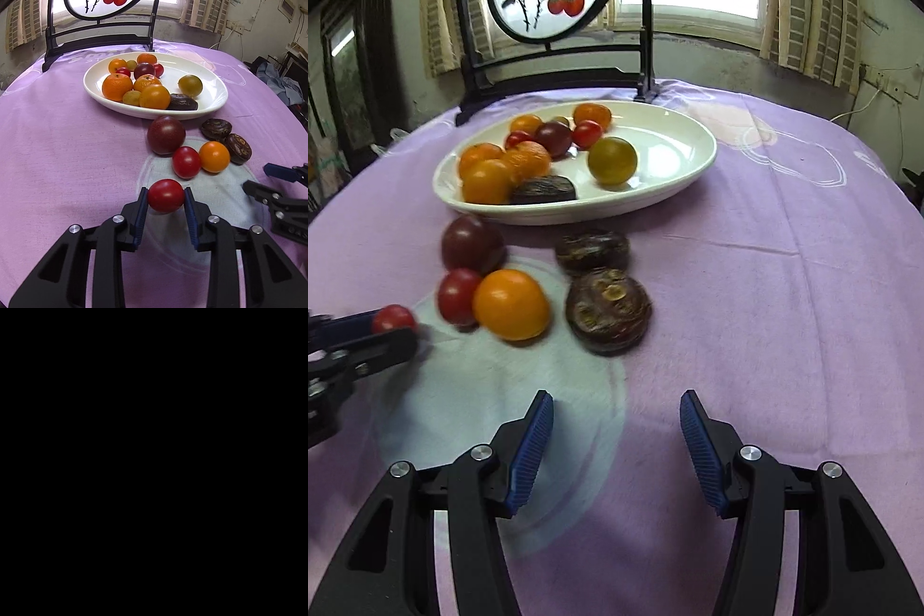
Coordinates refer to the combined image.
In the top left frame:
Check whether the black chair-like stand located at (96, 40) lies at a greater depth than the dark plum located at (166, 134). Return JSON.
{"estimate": true}

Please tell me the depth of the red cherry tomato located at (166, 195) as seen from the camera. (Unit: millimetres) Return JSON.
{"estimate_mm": 106}

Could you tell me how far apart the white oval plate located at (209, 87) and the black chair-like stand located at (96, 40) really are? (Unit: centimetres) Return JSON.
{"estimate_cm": 38.6}

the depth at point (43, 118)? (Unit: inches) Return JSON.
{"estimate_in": 7.0}

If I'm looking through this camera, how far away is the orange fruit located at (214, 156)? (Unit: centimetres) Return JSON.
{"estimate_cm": 13.9}

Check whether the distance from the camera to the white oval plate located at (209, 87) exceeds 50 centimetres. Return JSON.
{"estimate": false}

